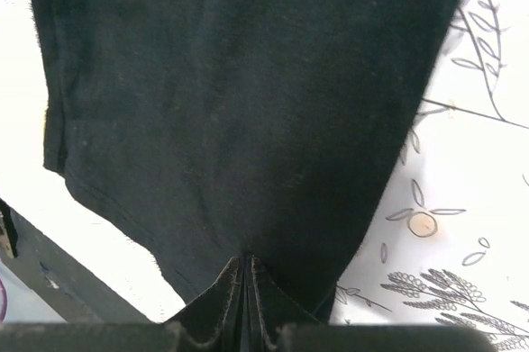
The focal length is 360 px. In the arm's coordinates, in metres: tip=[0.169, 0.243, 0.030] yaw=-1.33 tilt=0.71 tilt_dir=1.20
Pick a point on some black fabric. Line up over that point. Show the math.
Black fabric: at (226, 129)
Going straight down, the gripper lands at: (258, 253)
Error right in the picture ≈ -0.021 m
Error up in the picture ≈ 0.050 m
Picture right, in the arm's axes = (cos(yaw), sin(yaw)) = (cos(-1.33), sin(-1.33)) = (0.238, -0.971)
Picture up, in the arm's axes = (-sin(yaw), cos(yaw)) = (0.971, 0.238)
Move = error right × picture right + error up × picture up = -0.021 × (0.238, -0.971) + 0.050 × (0.971, 0.238) = (0.044, 0.032) m
Goal = tip + move = (0.169, 0.243) + (0.044, 0.032) = (0.213, 0.275) m
Distance to move = √(0.044² + 0.032²) = 0.054 m
Lined up before moving (within 0.02 m)? 0.054 ≥ 0.02, so no
